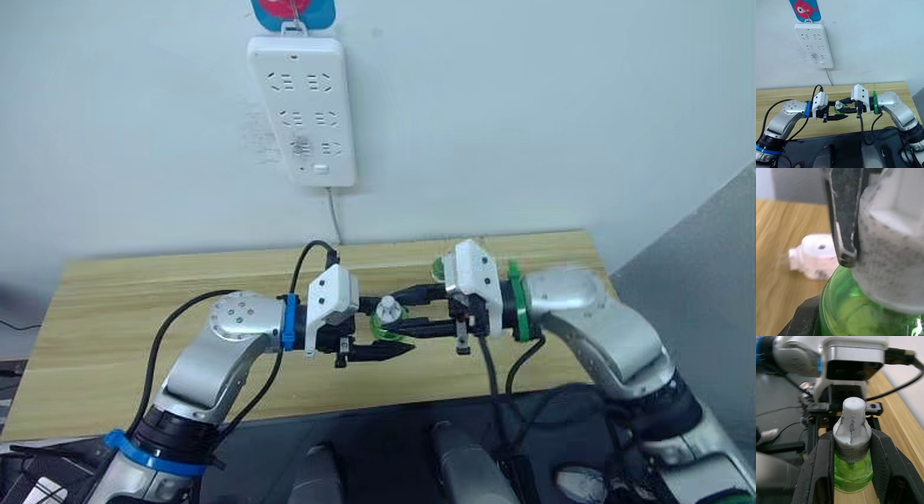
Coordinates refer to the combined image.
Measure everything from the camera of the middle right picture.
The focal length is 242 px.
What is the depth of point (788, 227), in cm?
43.0
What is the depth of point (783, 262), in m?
0.359
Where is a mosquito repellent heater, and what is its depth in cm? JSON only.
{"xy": [815, 255], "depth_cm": 32.5}
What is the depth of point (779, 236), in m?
0.406
